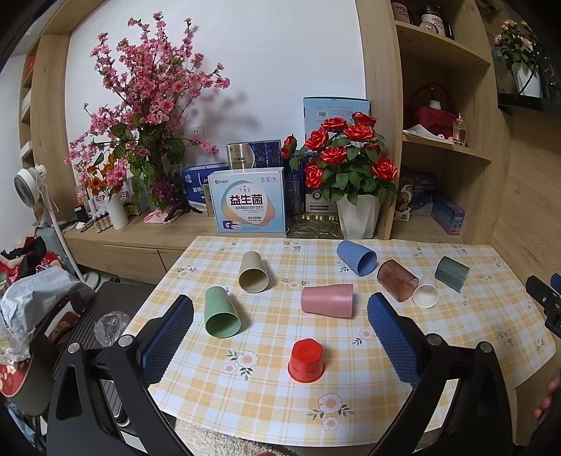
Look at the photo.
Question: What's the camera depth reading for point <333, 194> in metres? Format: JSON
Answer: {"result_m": 0.613}

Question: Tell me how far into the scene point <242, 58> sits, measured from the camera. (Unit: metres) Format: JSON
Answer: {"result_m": 0.721}

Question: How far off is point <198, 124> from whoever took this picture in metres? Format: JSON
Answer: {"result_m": 0.911}

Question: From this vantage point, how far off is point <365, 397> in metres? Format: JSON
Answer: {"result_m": 0.256}

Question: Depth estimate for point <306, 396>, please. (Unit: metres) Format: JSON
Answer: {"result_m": 0.275}

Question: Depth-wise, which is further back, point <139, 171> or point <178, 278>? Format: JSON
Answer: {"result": "point <139, 171>"}

